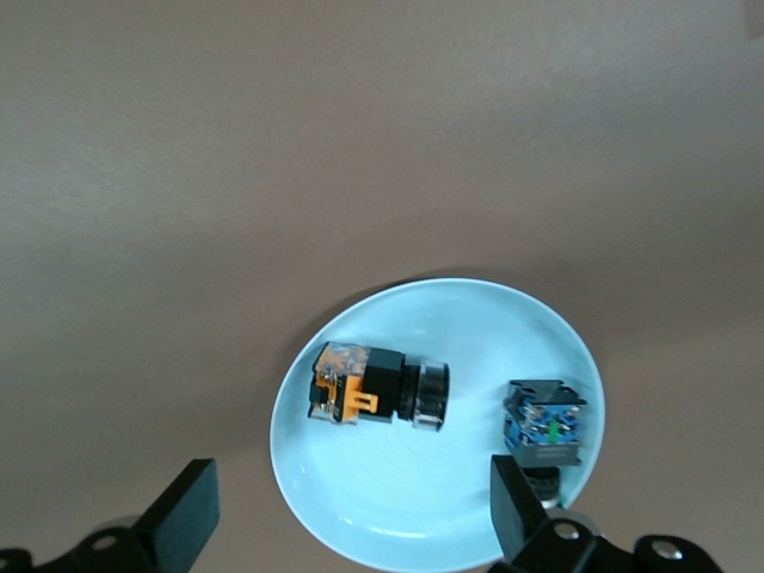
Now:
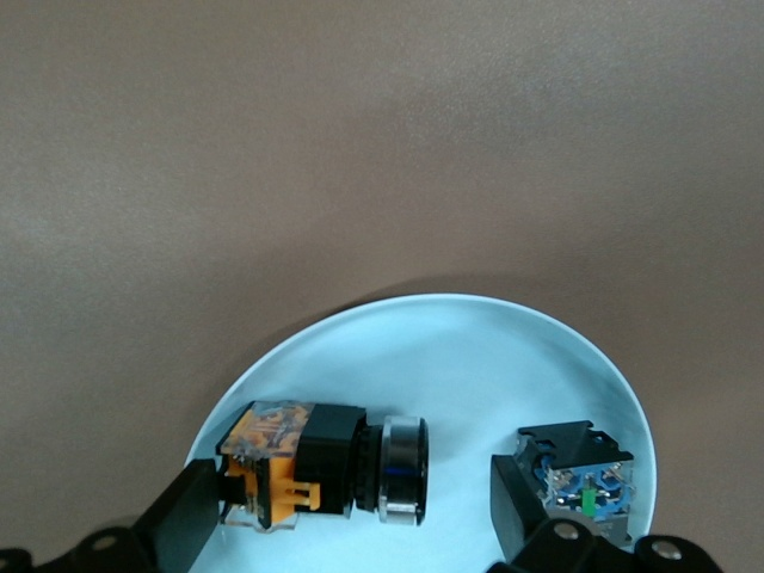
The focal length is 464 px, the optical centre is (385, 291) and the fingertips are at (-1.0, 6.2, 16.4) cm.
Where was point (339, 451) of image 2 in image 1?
[392, 377]
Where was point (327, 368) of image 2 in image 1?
[381, 323]
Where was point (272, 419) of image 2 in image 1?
[343, 354]
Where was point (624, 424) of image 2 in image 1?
[584, 382]
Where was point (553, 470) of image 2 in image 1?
[531, 405]
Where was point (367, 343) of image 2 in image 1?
[411, 308]
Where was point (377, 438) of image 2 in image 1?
[416, 373]
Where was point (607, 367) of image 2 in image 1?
[576, 342]
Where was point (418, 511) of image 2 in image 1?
[439, 421]
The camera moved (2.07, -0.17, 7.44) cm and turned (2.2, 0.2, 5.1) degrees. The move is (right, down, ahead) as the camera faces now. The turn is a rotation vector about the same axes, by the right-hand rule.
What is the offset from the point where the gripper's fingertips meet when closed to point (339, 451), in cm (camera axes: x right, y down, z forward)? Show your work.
In image 1: (392, 377)
Lens distortion: small
Corrected for the turn = (392, 377) rotated by (-2.2, -0.2, -5.1) degrees = (399, 395)
Shift in x = 399 − 339 = 60 px
Pixels from centre = 399 − 385 = 14 px
Depth = (focal length × move right − pixels from centre × move ahead) ÷ shift = (464 × 2.07 − 14 × 7.44) ÷ 60 = (960.48 − 104.16) ÷ 60 = 856.32 ÷ 60 = 14.3 cm
Right of the camera = (x − centre x) × depth ÷ focal length = (339 − 385) × 14.3 ÷ 464 = -1.4 cm
Down from the camera = (y − centre y) × depth ÷ focal length = (451 − 291) × 14.3 ÷ 464 = 4.9 cm
From the fingertips = (right, down, depth) − fingertips = (-1.4, 4.9, 14.3) − (-1.0, 6.2, 16.4) = (-0.4, -1.3, -2.1) cm
If I closed now, would that point be between the fingertips? maybe
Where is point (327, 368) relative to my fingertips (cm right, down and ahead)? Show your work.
In image 1: (381, 323)
Lens distortion: small
Corrected for the turn = (381, 323) rotated by (-2.2, -0.2, -5.1) degrees = (383, 341)
Shift in x = 383 − 327 = 56 px
Pixels from centre = 383 − 385 = -2 px
Depth = (focal length × move right − pixels from centre × move ahead) ÷ shift = (464 × 2.07 − (-2) × 7.44) ÷ 56 = (960.48 − (-14.88)) ÷ 56 = 975.36 ÷ 56 = 17.4 cm
Right of the camera = (x − centre x) × depth ÷ focal length = (327 − 385) × 17.4 ÷ 464 = -2.2 cm
Down from the camera = (y − centre y) × depth ÷ focal length = (368 − 291) × 17.4 ÷ 464 = 2.9 cm
From the fingertips = (right, down, depth) − fingertips = (-2.2, 2.9, 17.4) − (-1.0, 6.2, 16.4) = (-1.2, -3.3, 1.0) cm
If I closed now, would that point be between the fingertips? no
